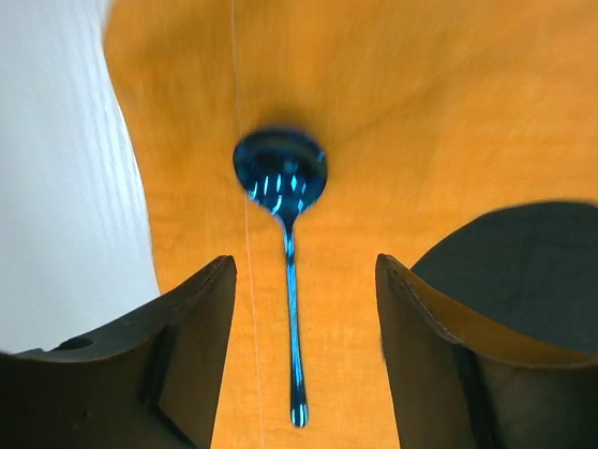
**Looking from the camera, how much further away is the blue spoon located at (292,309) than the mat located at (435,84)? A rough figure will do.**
~60 mm

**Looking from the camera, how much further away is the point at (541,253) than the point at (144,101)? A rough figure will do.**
~36 mm

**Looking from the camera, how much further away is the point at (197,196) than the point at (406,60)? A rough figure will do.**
~31 mm

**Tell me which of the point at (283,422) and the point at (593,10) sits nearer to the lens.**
the point at (593,10)

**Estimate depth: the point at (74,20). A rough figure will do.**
~156 mm

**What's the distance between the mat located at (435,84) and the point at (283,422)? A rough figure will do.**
~225 mm

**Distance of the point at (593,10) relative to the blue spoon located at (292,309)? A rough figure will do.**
~185 mm

